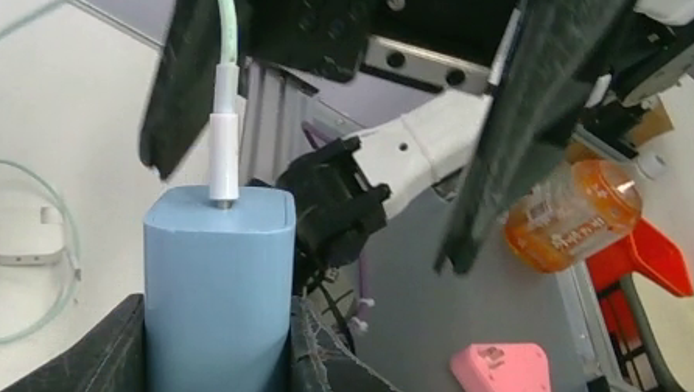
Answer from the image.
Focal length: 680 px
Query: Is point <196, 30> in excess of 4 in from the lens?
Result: yes
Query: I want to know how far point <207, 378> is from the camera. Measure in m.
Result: approx. 0.114 m
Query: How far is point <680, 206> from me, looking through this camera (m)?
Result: approx. 2.719 m
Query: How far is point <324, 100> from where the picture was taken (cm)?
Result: approx. 87.0 cm
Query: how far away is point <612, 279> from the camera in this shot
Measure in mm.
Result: approx. 2285 mm
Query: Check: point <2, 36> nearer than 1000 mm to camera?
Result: yes
